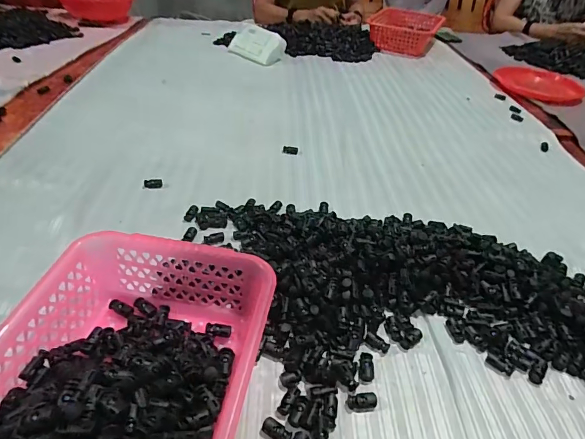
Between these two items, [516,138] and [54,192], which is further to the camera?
[516,138]

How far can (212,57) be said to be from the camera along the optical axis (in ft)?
3.77

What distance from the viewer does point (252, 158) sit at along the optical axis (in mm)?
707

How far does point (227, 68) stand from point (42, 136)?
1.697 ft

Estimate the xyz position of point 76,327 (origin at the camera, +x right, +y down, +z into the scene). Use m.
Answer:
(-0.222, 0.111, 0.412)

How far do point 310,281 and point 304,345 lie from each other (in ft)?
0.24

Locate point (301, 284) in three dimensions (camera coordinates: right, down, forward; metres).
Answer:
(0.011, 0.073, 0.454)

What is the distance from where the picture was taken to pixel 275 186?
0.64m

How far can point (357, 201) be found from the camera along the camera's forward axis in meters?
0.63

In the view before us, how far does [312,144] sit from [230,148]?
153mm

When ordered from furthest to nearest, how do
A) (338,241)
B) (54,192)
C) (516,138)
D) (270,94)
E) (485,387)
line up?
(270,94) → (516,138) → (54,192) → (338,241) → (485,387)

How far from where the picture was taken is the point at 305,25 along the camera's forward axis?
1.25 meters

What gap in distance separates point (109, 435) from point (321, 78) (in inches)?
37.01

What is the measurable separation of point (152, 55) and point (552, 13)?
148.6 centimetres

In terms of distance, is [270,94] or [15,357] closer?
[15,357]

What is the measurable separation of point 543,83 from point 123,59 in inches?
44.00

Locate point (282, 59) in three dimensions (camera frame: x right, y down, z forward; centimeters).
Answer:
(-2.9, -45.0, 112.8)

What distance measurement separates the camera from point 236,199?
604mm

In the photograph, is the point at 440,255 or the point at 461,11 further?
the point at 461,11

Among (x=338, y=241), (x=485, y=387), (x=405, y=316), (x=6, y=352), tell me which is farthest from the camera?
(x=338, y=241)

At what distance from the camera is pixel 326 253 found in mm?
494

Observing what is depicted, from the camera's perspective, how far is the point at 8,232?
53.2cm

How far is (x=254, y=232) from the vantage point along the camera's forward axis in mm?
544
